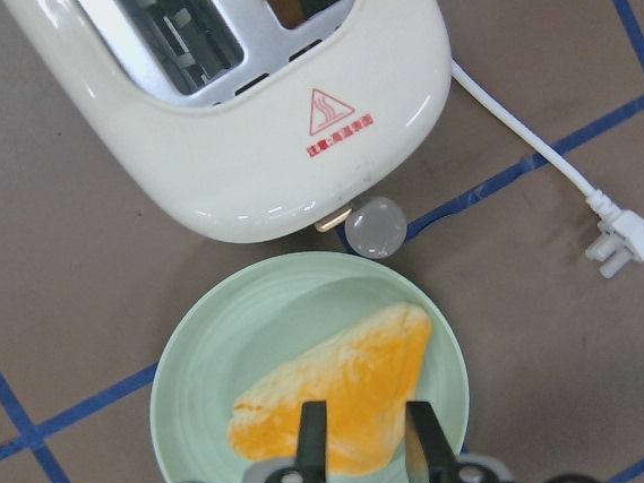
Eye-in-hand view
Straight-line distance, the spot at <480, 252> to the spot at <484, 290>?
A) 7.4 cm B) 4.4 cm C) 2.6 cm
C)
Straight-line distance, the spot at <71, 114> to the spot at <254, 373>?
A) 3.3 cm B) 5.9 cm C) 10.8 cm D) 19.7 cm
D)
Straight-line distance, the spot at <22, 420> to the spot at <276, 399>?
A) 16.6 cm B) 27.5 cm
A)
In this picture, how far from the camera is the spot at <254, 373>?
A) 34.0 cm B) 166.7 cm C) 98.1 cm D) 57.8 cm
A)
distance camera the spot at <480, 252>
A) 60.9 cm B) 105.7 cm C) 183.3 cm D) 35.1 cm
D)
